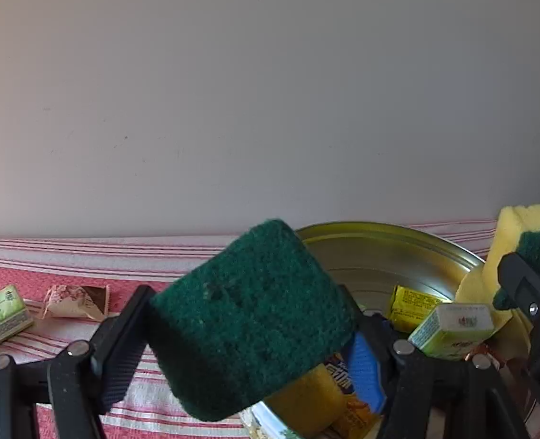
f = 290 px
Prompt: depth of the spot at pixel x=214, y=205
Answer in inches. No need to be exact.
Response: 15 in

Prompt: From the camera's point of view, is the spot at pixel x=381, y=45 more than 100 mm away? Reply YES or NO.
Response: YES

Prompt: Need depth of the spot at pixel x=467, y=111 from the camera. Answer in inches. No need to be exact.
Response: 15 in

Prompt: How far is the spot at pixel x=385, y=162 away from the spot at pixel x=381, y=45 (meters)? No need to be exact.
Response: 0.17 m

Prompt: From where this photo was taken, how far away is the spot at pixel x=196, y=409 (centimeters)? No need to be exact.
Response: 8 cm

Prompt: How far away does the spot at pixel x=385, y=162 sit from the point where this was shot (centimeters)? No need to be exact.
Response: 40 cm

